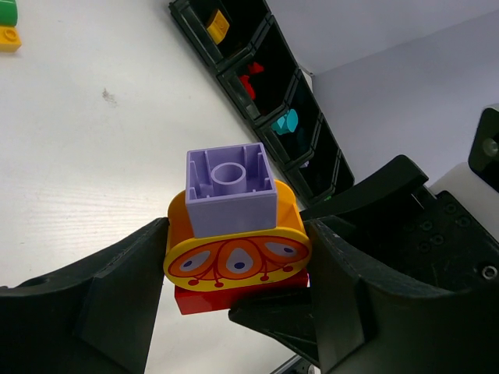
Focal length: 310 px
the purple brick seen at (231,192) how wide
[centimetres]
3.0 centimetres
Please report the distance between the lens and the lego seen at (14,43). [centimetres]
27.8 centimetres
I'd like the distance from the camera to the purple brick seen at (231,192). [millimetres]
107 millimetres
